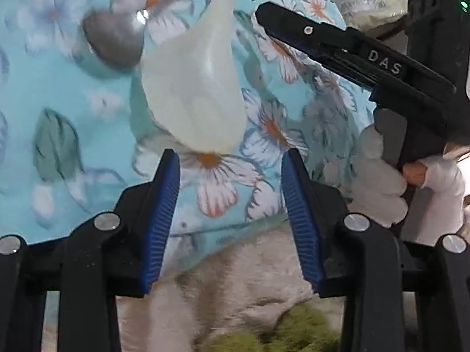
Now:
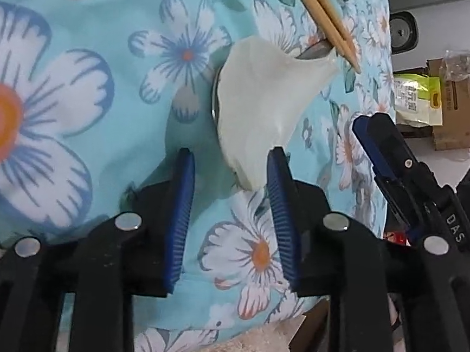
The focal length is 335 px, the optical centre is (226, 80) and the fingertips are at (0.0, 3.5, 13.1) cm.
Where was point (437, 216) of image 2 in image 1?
[362, 61]
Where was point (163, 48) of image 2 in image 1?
[33, 16]
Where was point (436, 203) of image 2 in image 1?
[348, 50]
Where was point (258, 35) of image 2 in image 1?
out of view
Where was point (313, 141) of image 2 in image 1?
[231, 49]
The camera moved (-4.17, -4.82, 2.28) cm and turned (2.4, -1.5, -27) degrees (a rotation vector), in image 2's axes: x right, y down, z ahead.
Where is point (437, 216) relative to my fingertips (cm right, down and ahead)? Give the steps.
Same point in image 1: (362, 61)
Lens distortion: too large to triangulate
Depth ≈ 15.9 cm
Right of the camera ≈ 12.7 cm
Down from the camera ≈ 8.2 cm
From the fingertips = (right, down, depth) - fingertips = (12.7, 8.2, 15.9) - (0.0, 3.5, 13.1) = (12.7, 4.7, 2.8) cm
Would the fingertips close on that exact spot? no
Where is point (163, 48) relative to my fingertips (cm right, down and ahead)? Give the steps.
Same point in image 1: (33, 16)
Lens distortion: too large to triangulate
Depth ≈ 11.5 cm
Right of the camera = (x - centre x) * depth / focal length = (163 - 226) * 11.5 / 335 = -2.2 cm
Down from the camera = (y - centre y) * depth / focal length = (48 - 80) * 11.5 / 335 = -1.1 cm
From the fingertips = (right, down, depth) - fingertips = (-2.2, -1.1, 11.5) - (0.0, 3.5, 13.1) = (-2.2, -4.6, -1.6) cm
Would the fingertips close on that exact spot? no
